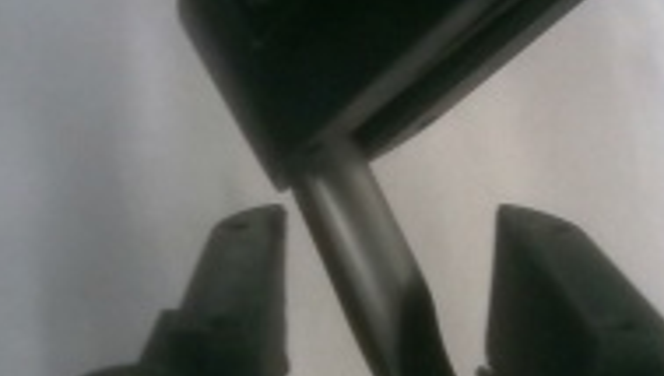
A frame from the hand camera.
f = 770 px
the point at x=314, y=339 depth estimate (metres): 0.14
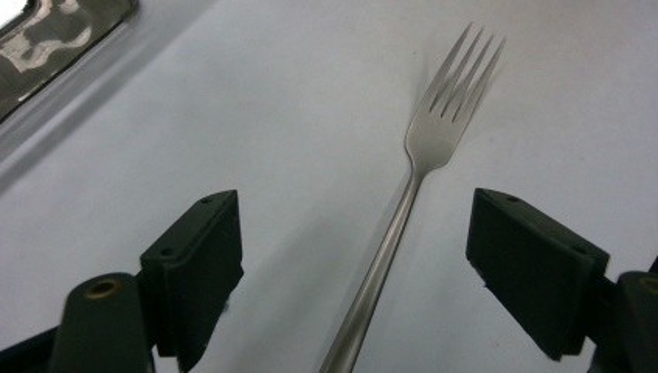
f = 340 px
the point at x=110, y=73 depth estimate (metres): 0.16
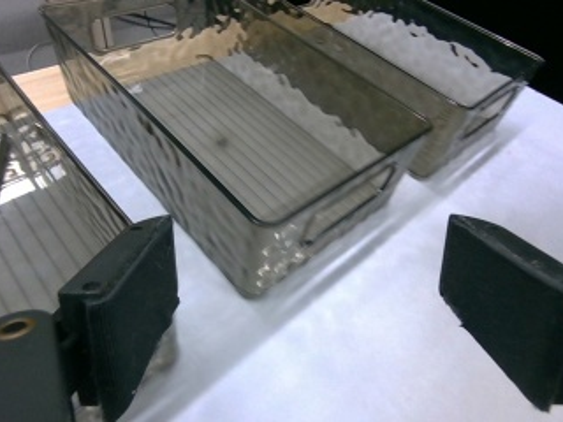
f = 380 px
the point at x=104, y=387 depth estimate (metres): 0.07
